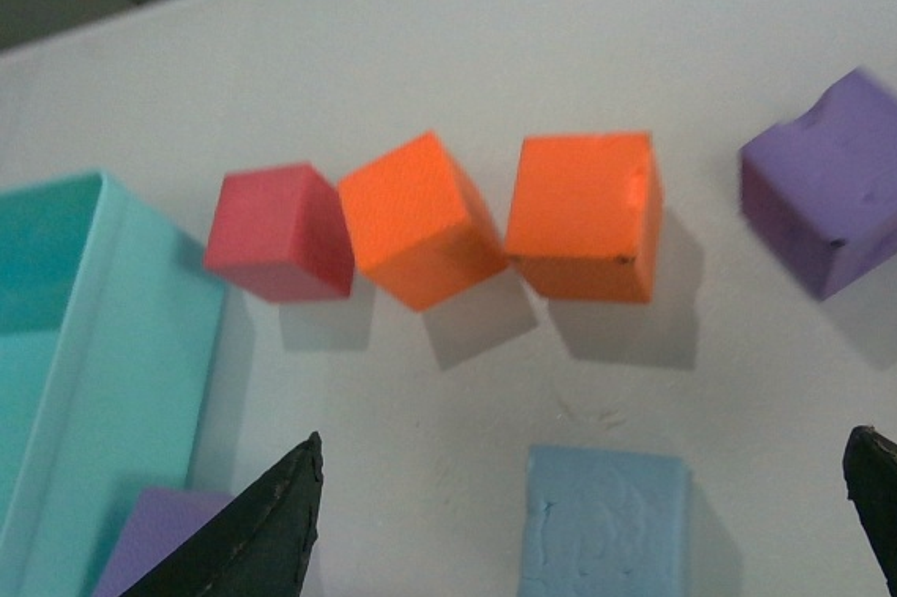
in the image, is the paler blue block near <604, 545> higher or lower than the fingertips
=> lower
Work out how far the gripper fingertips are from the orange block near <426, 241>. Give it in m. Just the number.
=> 0.213
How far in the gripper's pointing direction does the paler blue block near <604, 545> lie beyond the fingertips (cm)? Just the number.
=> 7.7
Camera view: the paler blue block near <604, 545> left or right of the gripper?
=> right
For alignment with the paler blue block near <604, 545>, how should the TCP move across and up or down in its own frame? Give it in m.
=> 0.027 right; 0.118 down
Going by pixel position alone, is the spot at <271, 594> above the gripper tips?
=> no
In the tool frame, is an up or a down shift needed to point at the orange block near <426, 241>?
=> down
